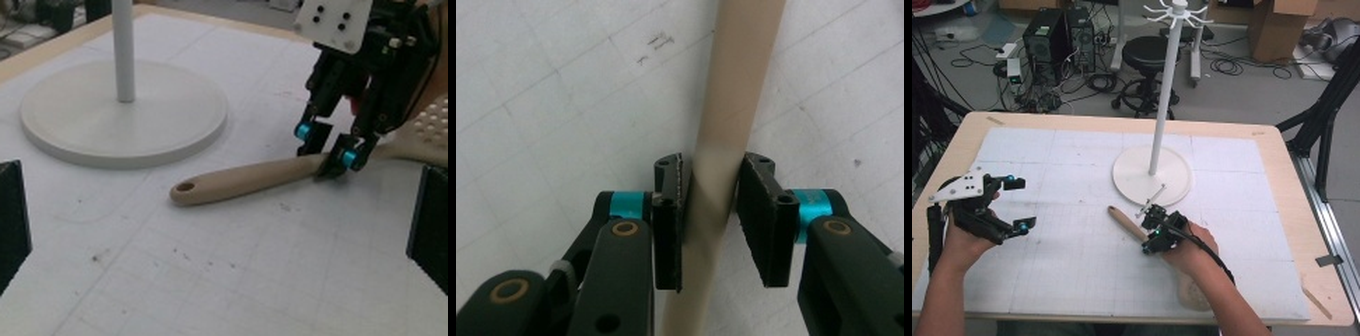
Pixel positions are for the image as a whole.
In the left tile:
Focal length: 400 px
Subtracting the depth of the spot at (147,292) from that of the spot at (435,57) gives 0.06 m.
A string stretched from the spot at (147,292) to the handle at (248,181) would measure 0.12 m.
The spot at (305,188) and the spot at (404,23) differ in depth, and the closer of them is the spot at (404,23).
